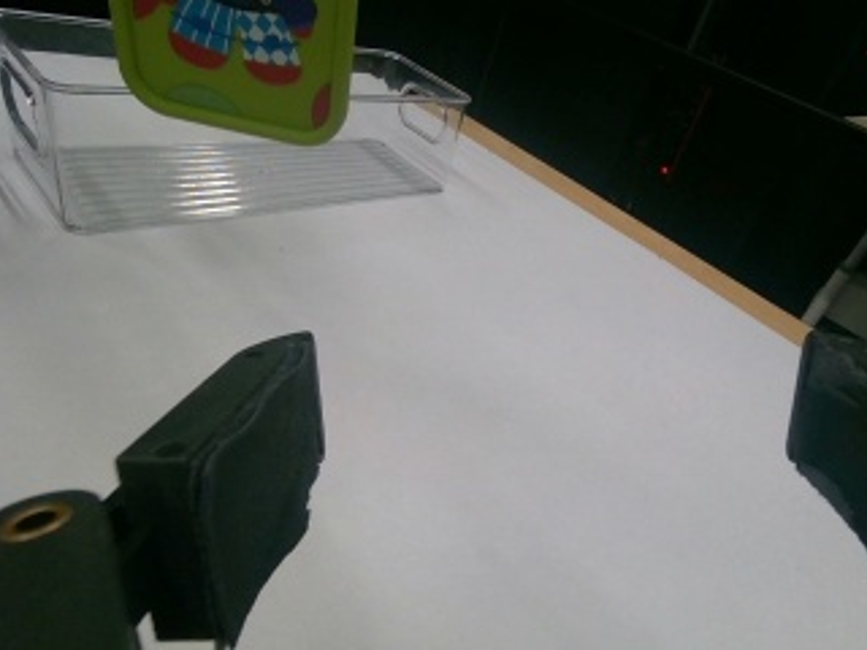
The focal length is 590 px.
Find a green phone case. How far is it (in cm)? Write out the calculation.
Position in the image: (234, 63)
Edges: (123, 71), (350, 71)
Size in the image = 350 - 123 = 227 px
Real size ≈ 7.5 cm
Distance = focal length * real size / size in the image = 590 * 7.5 / 227 = 19.5 cm
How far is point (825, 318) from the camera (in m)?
1.60
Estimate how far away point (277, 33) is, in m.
0.19
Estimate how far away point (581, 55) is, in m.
1.44
